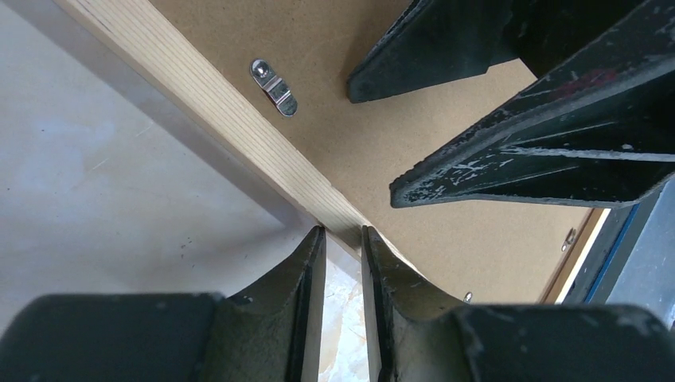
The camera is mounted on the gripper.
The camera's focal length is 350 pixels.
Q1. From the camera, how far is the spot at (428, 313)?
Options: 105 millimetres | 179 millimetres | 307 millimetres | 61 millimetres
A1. 61 millimetres

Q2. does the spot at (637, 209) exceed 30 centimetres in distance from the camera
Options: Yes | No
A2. Yes

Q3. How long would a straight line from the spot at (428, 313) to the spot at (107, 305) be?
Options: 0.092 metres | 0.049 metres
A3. 0.049 metres

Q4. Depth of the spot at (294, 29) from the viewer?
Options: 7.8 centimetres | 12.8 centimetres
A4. 12.8 centimetres

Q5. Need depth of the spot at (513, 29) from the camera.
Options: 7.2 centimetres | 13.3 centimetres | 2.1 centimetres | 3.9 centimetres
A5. 13.3 centimetres

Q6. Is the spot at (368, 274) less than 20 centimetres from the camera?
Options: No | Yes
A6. Yes

